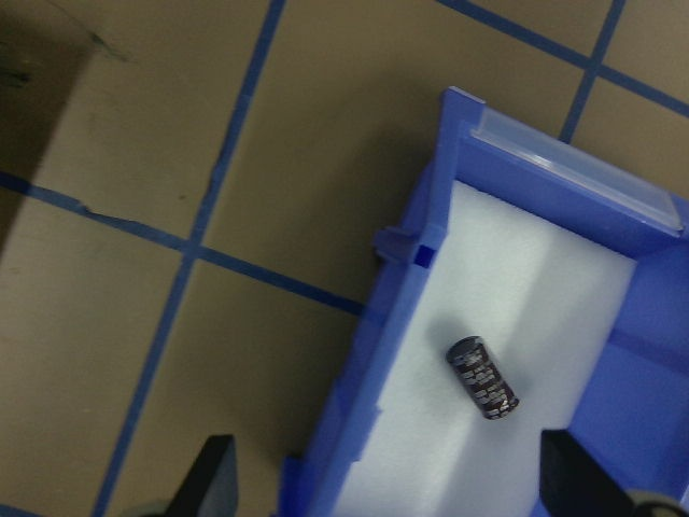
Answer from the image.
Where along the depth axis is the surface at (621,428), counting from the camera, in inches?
13.8 inches

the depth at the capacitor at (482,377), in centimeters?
37.1 centimeters

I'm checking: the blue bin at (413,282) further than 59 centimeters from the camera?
no

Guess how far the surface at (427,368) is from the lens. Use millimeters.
390 millimeters

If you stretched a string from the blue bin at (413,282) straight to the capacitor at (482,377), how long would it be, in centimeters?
15.2 centimeters

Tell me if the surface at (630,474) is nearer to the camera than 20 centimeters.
no

